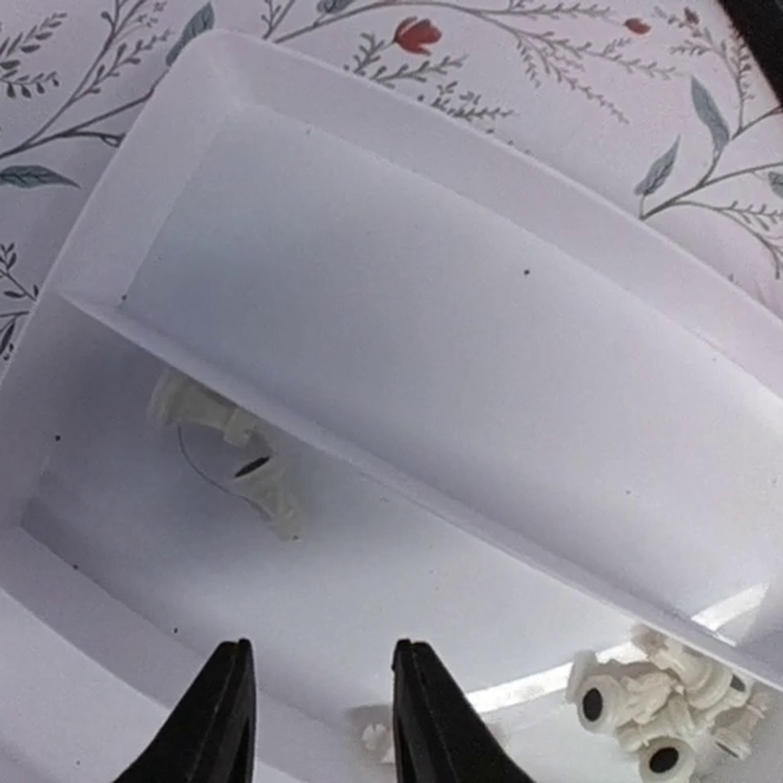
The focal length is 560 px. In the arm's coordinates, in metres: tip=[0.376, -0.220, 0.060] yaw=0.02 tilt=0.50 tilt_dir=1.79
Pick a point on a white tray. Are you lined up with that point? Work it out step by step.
White tray: at (550, 439)
Where the gripper would land: (348, 579)
Gap right in the image ≈ 0.056 m
Gap up in the image ≈ 0.039 m
Image right, in the arm's axes = (cos(yaw), sin(yaw)) = (cos(0.02), sin(0.02)) = (1.000, 0.020)
Image up, in the arm's axes = (-sin(yaw), cos(yaw)) = (-0.020, 1.000)
Move = gap right * image right + gap up * image up = 0.056 * (1.000, 0.020) + 0.039 * (-0.020, 1.000) = (0.055, 0.040) m
New position = tip + move = (0.376, -0.220) + (0.055, 0.040) = (0.431, -0.180) m
Distance to move = sqrt(0.055^2 + 0.040^2) = 0.068 m
Lined up (within 0.02 m)? 0.068 >= 0.02, so no
